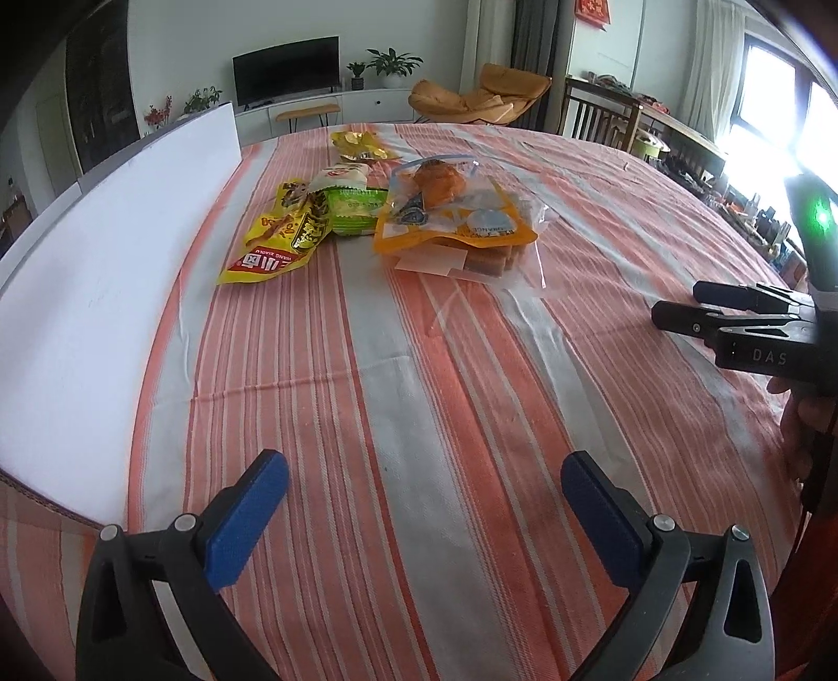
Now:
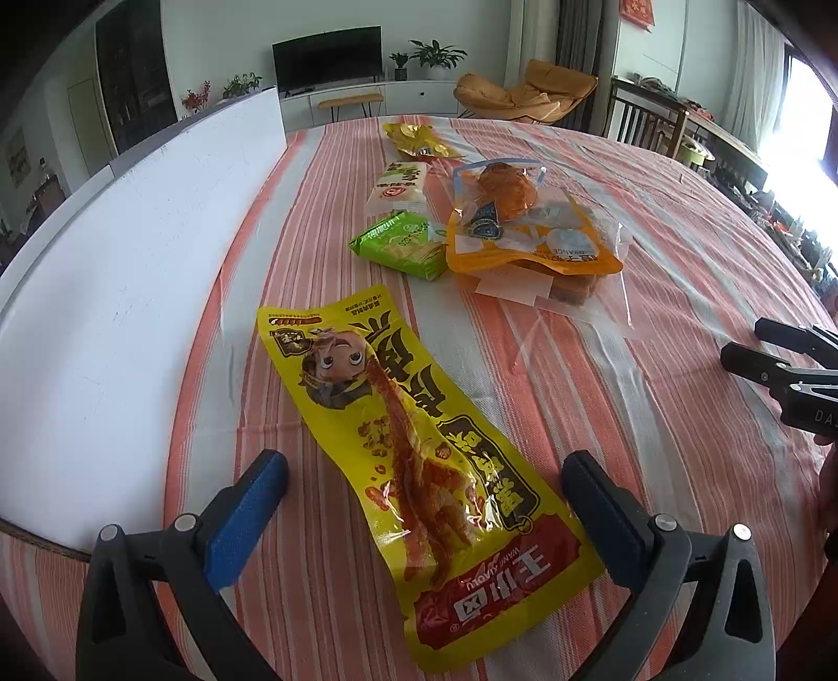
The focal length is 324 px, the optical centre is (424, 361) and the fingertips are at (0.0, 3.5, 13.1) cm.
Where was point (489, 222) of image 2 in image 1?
[416, 210]
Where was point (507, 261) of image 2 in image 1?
[425, 240]
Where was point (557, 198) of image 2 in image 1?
[484, 186]
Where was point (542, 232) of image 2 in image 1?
[463, 215]
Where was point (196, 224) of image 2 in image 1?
[157, 231]
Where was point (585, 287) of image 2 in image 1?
[501, 258]
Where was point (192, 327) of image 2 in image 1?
[155, 321]
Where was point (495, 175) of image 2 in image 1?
[427, 171]
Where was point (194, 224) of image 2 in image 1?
[155, 231]
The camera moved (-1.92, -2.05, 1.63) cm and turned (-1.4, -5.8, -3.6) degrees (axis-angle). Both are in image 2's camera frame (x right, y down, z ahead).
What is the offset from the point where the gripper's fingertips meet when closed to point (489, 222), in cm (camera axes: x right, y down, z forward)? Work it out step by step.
In image 1: (416, 210)
Lens distortion: too large to triangulate
Depth by eye ~ 17.4 cm
Right of the camera ~ 3.8 cm
Down from the camera ~ -8.1 cm
From the fingertips = (right, down, depth) - fingertips = (3.8, -8.1, 17.4) - (0.0, 3.5, 13.1) = (3.8, -11.6, 4.3) cm
Between the fingers? no
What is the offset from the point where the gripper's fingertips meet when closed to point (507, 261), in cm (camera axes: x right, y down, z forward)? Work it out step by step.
In image 1: (425, 240)
Lens distortion: too large to triangulate
Depth by eye ~ 15.1 cm
Right of the camera ~ 4.1 cm
Down from the camera ~ -4.9 cm
From the fingertips = (right, down, depth) - fingertips = (4.1, -4.9, 15.1) - (0.0, 3.5, 13.1) = (4.1, -8.4, 2.0) cm
Between the fingers? no
